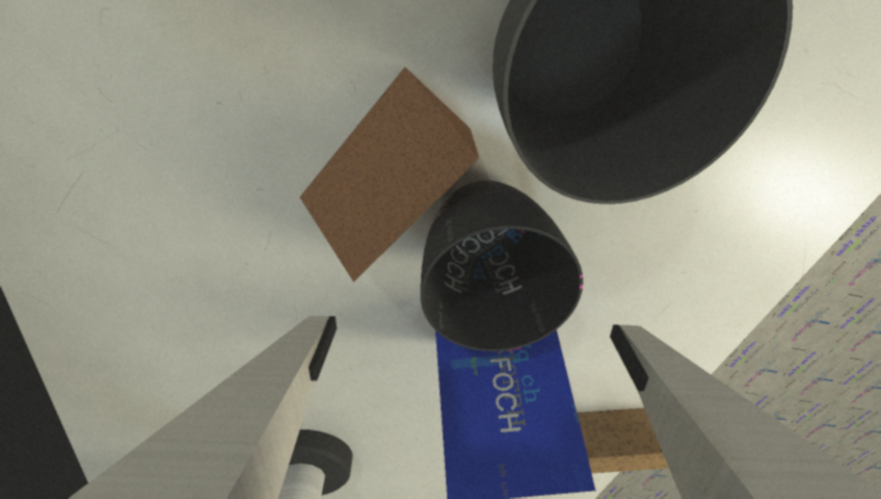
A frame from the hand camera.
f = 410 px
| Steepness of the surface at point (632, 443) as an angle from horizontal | 90° |
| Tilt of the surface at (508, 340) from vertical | 0° |
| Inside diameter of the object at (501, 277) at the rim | 7.8 centimeters |
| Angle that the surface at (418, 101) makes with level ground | 43° |
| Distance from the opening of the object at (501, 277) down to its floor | 7.0 centimeters |
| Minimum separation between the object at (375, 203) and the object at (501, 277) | 1.0 centimeters |
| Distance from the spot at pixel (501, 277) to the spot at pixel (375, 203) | 9.6 centimeters |
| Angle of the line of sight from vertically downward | 34° |
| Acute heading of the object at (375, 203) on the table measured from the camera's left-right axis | 47° |
